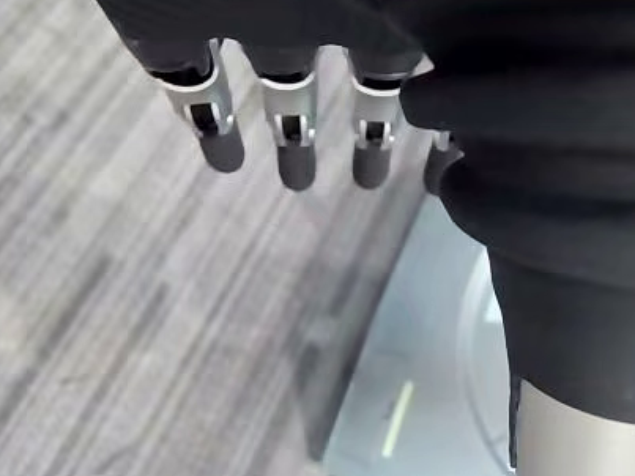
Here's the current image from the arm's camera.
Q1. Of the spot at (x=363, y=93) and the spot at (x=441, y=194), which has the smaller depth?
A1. The spot at (x=441, y=194)

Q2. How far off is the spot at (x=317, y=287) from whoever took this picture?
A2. 673 mm

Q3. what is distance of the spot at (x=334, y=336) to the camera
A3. 675 mm

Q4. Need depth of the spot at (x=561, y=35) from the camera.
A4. 45 mm

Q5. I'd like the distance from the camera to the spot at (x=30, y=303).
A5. 511 mm

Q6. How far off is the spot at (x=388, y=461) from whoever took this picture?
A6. 505 mm

